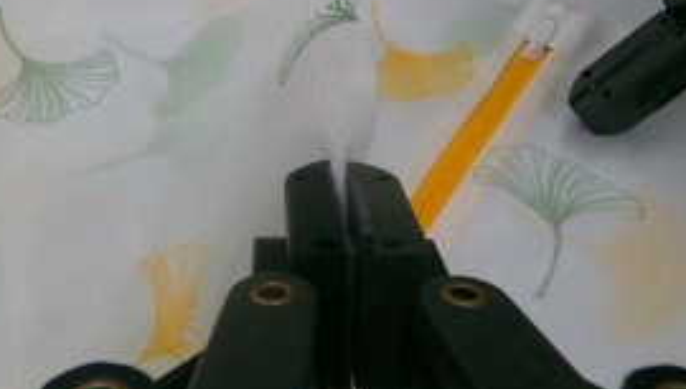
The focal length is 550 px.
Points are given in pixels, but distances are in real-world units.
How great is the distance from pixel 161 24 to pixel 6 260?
0.118m

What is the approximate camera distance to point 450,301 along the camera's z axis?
0.078 m

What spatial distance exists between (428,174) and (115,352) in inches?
4.62

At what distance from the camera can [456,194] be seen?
19.3 cm

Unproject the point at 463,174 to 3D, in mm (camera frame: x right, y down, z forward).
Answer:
(42, -7, 198)

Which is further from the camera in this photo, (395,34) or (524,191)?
(395,34)

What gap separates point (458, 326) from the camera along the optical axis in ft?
0.236

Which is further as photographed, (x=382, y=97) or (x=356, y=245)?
(x=382, y=97)

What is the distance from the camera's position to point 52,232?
17.5 centimetres

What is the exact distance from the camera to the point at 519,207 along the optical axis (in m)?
0.192

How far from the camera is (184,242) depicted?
176mm

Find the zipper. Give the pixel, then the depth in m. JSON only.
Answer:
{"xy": [481, 130], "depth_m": 0.210}

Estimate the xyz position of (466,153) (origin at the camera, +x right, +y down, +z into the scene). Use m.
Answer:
(0.044, -0.014, 0.203)

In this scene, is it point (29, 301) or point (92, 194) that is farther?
point (92, 194)

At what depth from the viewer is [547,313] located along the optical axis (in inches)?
6.79

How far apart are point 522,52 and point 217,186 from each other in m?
0.136

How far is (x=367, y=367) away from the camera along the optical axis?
0.087m
